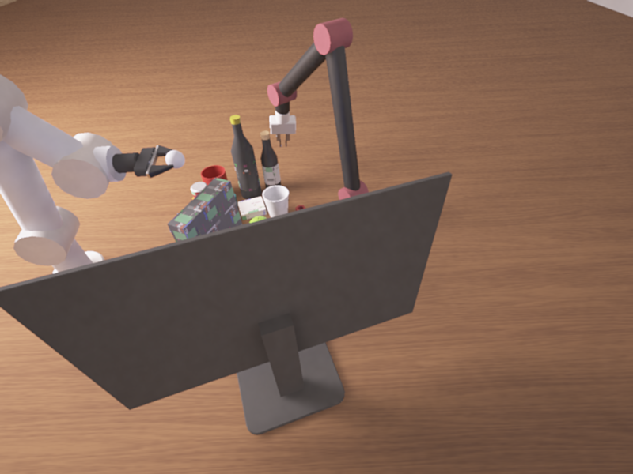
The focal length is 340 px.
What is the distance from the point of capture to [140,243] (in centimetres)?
111.6

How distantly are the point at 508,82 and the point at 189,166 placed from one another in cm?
175.9

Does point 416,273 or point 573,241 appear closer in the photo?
point 416,273

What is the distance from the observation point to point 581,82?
185.4 cm

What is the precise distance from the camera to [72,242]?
3.028ft

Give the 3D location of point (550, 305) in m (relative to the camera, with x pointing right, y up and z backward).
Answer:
(0.611, -0.179, -0.890)

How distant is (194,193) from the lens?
1.090 metres

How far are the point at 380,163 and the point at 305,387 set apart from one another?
36.99 inches

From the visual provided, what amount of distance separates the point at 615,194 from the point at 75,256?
173.8 cm

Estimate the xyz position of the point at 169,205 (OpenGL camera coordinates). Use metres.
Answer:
(-0.538, 0.115, -1.249)

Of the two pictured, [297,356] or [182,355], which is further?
[297,356]

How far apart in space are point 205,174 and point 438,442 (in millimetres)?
1060

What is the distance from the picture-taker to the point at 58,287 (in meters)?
0.391

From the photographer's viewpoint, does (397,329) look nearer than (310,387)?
No

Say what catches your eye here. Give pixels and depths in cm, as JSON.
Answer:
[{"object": "bottle", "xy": [244, 162], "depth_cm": 114.1}, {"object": "monitor", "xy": [239, 292], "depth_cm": 50.4}, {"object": "box", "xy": [252, 208], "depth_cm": 117.9}]

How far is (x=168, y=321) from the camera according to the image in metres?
0.494

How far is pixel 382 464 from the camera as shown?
2.161 ft

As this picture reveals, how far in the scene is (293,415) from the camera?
718 millimetres
